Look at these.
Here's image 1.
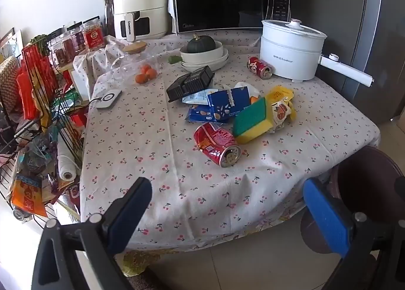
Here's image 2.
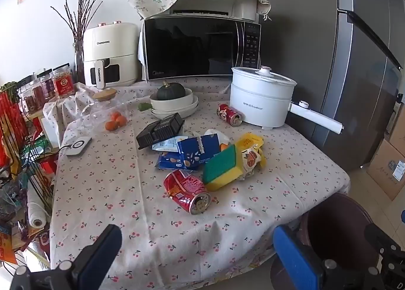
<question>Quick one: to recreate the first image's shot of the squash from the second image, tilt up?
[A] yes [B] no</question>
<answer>B</answer>
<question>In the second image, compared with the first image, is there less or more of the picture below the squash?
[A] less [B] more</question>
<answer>A</answer>
